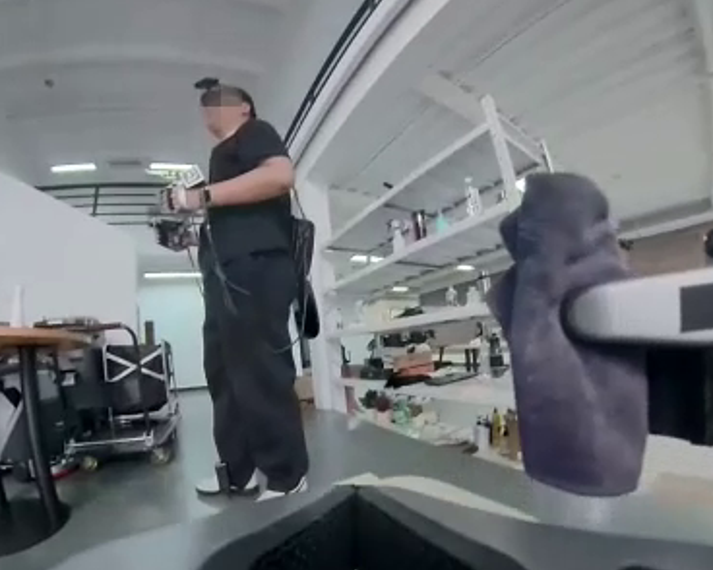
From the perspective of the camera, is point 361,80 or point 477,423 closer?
point 477,423

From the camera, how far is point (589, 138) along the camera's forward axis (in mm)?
2736

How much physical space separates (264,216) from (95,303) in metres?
2.699

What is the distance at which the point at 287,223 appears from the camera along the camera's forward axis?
1.181m

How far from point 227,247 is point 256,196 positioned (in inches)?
8.48

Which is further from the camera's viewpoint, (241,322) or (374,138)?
(374,138)

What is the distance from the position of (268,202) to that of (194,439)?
1.816 m

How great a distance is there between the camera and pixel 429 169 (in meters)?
1.650

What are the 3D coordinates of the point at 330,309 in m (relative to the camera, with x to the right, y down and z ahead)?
(-0.248, 0.227, 2.765)

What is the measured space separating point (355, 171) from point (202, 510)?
3428 millimetres

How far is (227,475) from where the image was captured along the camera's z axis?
1012mm

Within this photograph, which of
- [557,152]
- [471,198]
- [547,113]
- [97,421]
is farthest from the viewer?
[557,152]

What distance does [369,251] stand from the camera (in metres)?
3.083

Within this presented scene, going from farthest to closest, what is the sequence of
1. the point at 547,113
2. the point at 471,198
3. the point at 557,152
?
1. the point at 557,152
2. the point at 547,113
3. the point at 471,198

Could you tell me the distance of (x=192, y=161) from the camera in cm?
675.7

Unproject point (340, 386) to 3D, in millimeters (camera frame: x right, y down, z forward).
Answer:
(-155, 955, 2633)

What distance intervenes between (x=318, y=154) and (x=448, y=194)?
134.9cm

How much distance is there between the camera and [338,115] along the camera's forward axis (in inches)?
93.66

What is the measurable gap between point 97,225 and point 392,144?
3.301m

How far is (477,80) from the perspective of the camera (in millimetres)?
2171

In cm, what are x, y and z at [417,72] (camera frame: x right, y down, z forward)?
(41.9, -149.7, 187.4)

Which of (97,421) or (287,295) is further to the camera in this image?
(97,421)

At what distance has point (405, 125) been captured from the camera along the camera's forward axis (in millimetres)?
2685
